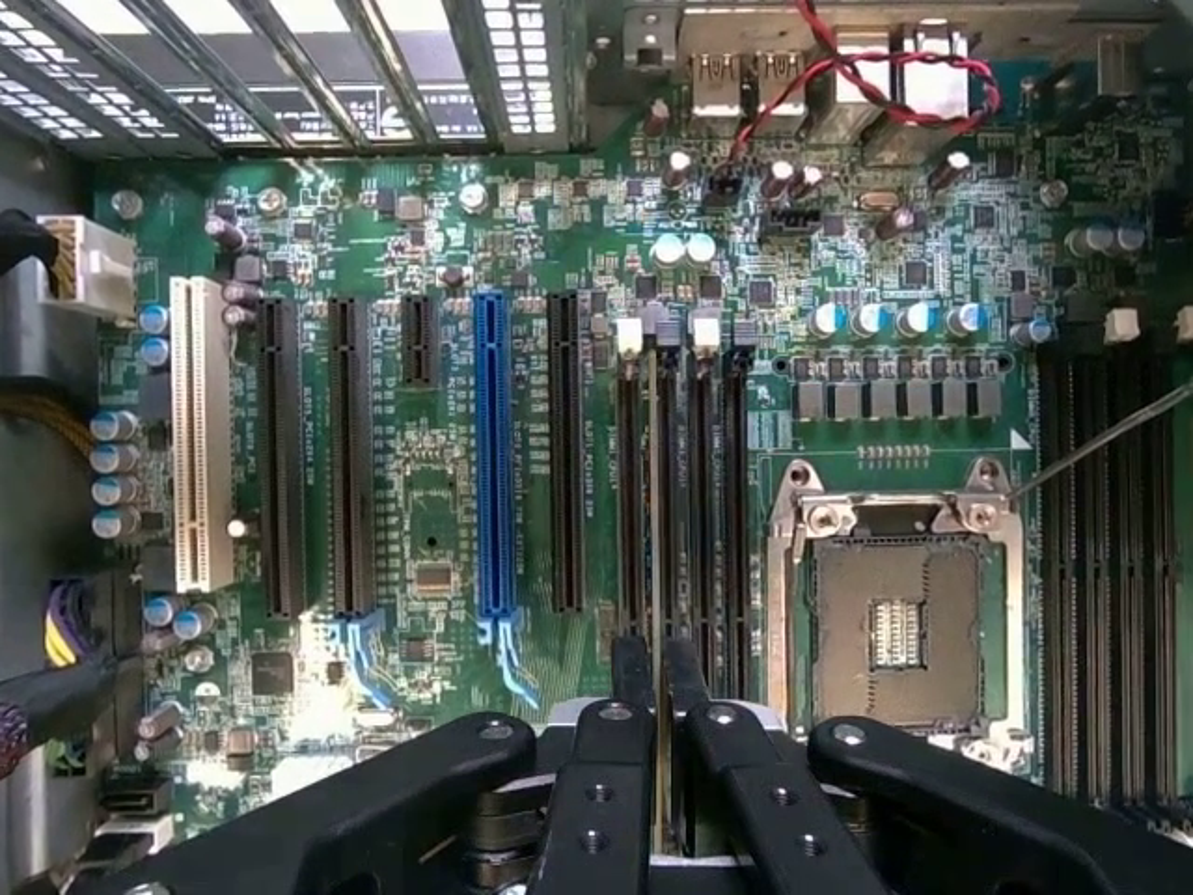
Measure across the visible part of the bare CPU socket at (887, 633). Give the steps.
Physical size: about 4.8 cm
Edge pixels: (817, 633), (977, 633)
Apparent size = 977 - 817 = 160 px
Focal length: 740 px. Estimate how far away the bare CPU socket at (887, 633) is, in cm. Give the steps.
Distance from the camera = focal length * physical size / apparent size = 740 * 4.8 / 160 = 22.2 cm
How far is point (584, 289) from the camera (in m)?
0.214
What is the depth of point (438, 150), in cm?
21.3
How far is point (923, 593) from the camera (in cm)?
21.4
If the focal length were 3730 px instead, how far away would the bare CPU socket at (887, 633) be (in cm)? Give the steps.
Distance from the camera = focal length * physical size / apparent size = 3730 * 4.8 / 160 = 111.9 cm
